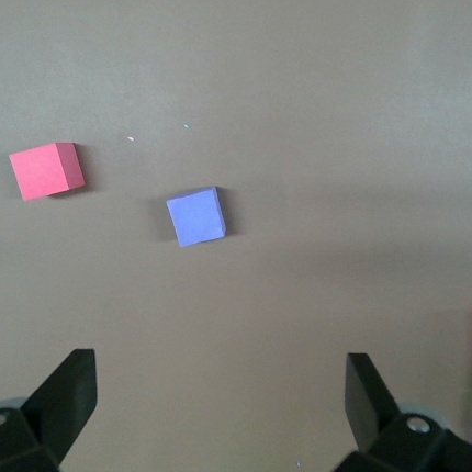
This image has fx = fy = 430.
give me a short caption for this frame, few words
Pink and blue blocks below open gripper
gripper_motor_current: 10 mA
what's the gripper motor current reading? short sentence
The gripper motor current is 10 mA.
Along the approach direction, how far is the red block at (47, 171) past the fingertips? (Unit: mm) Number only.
366
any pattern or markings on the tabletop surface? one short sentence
It's mostly plain grey-beige with a couple of tiny pale specks.
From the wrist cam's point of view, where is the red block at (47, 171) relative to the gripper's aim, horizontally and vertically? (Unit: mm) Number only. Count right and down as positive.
[-238, -82]
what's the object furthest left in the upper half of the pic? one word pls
Block
